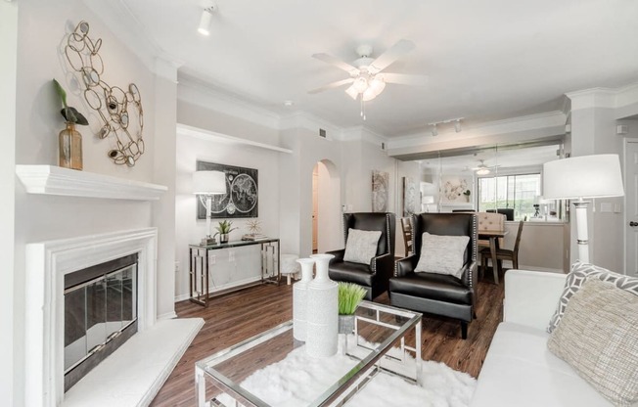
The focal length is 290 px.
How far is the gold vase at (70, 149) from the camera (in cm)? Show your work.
Edge pixels: (70, 122), (70, 169)
True size ≈ 25.2 cm
Size in the image = 169 - 122 = 47 px
Depth = focal length · true size / size in the image = 290 · 25.2 / 47 = 155.5 cm
